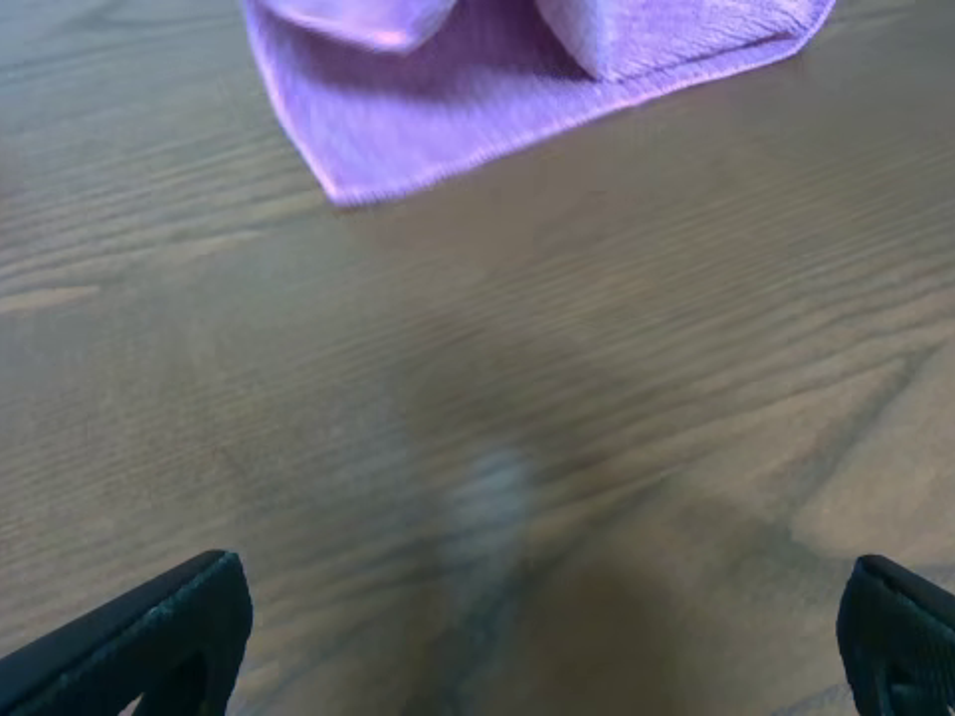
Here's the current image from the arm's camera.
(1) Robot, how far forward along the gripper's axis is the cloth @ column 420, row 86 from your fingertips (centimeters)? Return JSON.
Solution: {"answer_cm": 29.7}
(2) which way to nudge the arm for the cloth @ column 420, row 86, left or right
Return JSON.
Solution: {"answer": "left"}
